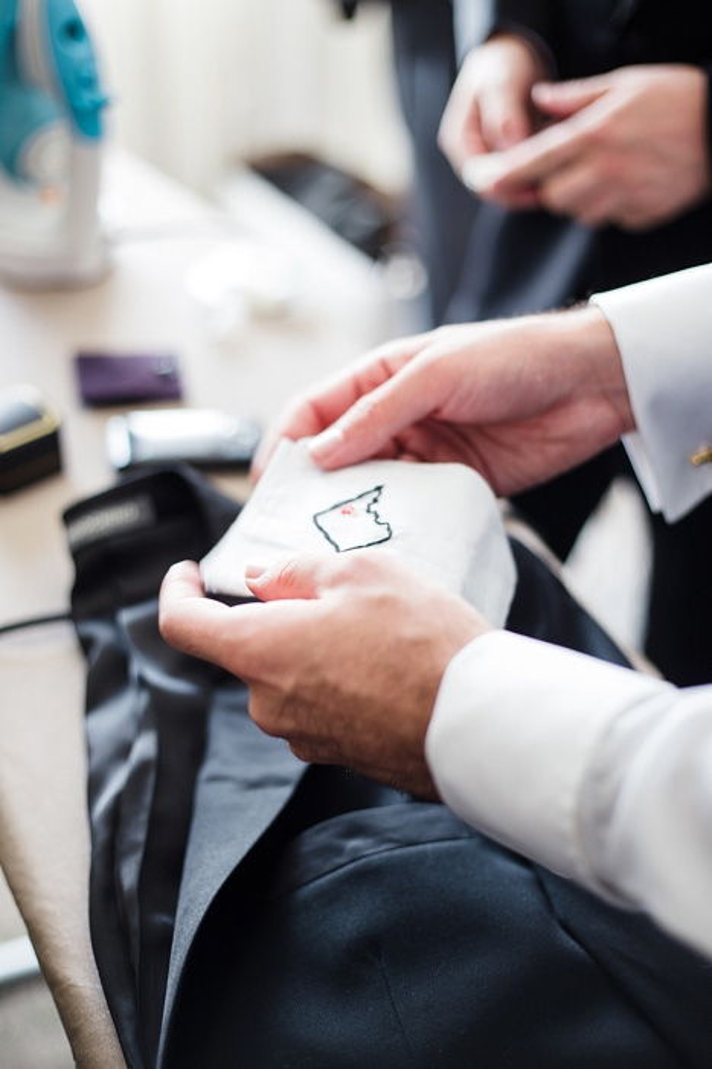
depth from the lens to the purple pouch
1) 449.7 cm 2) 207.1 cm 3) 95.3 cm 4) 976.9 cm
3) 95.3 cm
